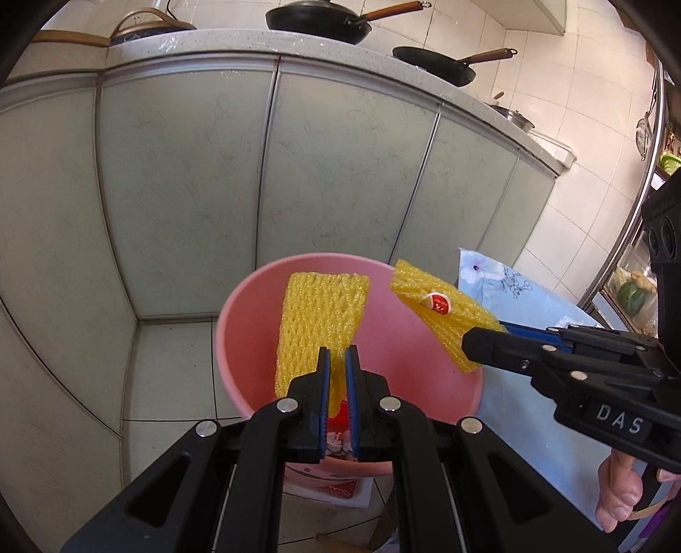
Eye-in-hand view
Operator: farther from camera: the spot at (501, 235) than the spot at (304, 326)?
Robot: Yep
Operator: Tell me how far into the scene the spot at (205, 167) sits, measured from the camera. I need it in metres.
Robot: About 0.449 m
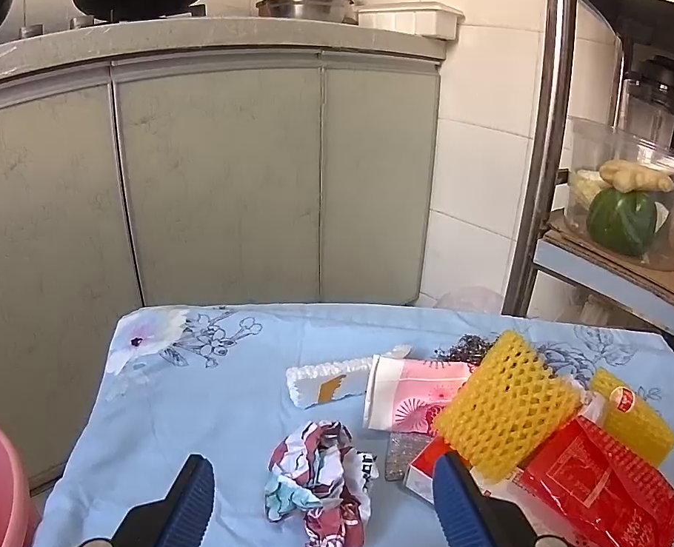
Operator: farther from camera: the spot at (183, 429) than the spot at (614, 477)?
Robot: Yep
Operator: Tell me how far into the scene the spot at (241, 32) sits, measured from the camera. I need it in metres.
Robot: About 0.674 m
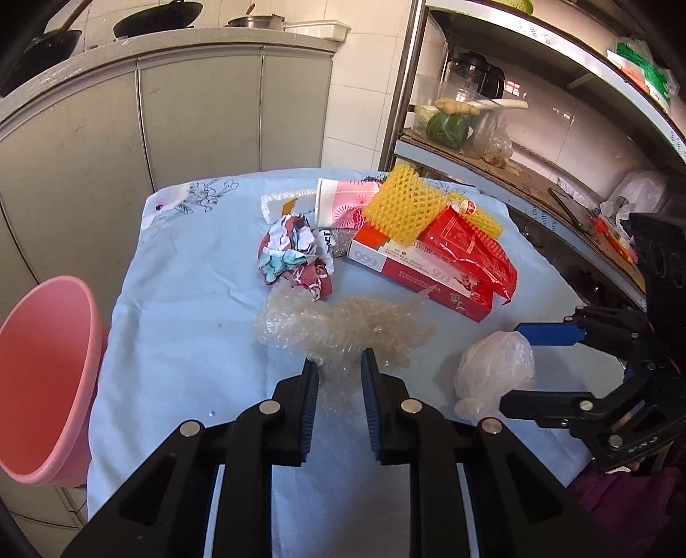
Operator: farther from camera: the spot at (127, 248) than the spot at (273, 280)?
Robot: Yep
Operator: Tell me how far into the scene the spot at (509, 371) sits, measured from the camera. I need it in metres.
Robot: About 0.128 m
